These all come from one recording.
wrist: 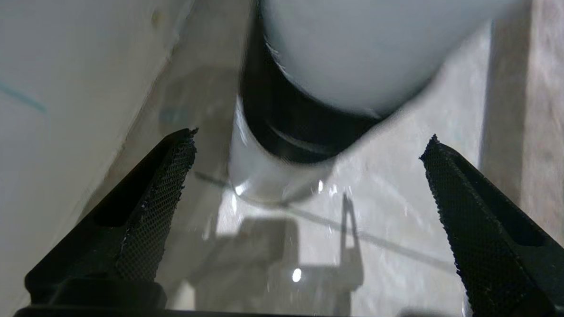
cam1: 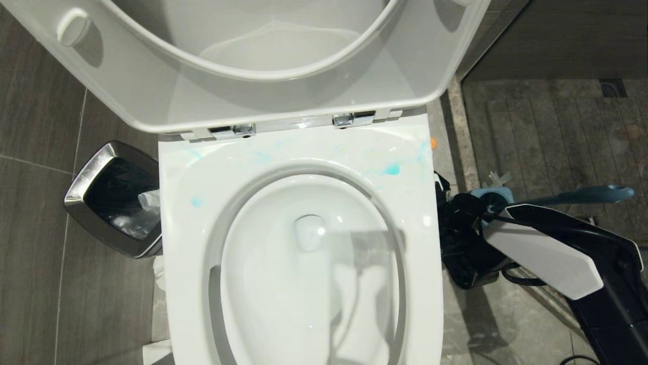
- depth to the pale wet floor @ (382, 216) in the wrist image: 26.1 cm
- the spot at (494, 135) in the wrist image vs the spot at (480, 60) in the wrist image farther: the spot at (480, 60) in the wrist image
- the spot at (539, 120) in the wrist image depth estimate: 25.2 cm
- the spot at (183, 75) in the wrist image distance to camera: 26.2 cm
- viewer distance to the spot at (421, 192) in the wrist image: 27.2 cm
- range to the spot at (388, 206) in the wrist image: 26.4 cm
